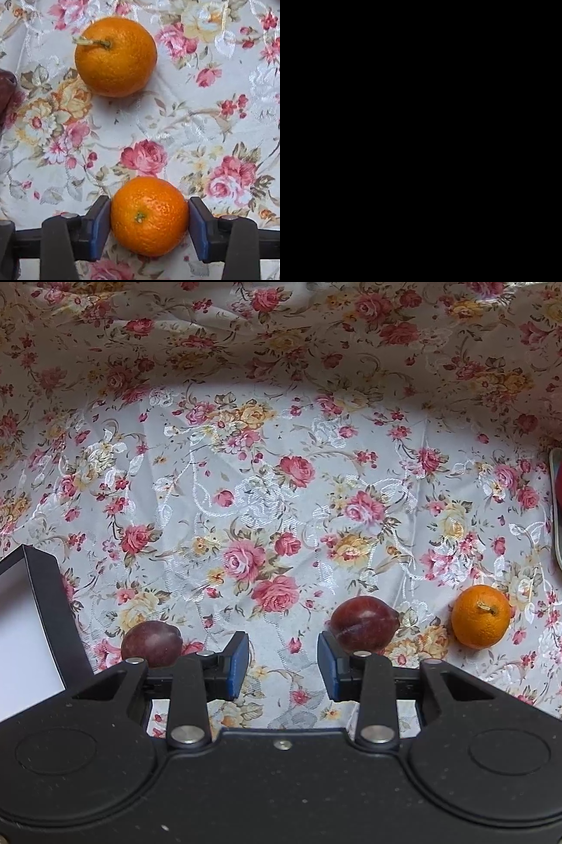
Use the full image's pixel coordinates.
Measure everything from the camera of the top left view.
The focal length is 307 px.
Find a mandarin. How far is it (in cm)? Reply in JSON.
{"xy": [149, 215], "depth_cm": 12.0}
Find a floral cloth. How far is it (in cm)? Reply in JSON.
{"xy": [266, 114], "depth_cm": 17.2}
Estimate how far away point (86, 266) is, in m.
0.172
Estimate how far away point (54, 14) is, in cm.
17.5
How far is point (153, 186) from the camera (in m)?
0.129
